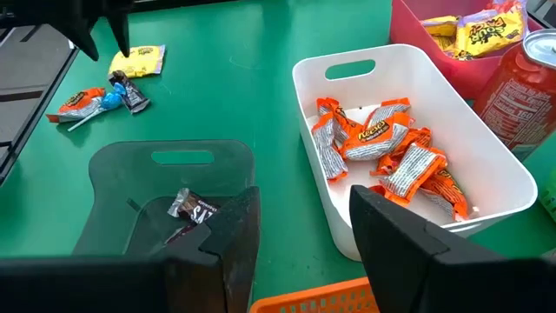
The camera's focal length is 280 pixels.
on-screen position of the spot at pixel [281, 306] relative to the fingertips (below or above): below
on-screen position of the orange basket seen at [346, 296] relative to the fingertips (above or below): below
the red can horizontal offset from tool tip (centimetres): right by 18.2
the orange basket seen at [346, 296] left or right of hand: right
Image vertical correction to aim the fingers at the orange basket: down
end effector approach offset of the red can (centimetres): 13.0
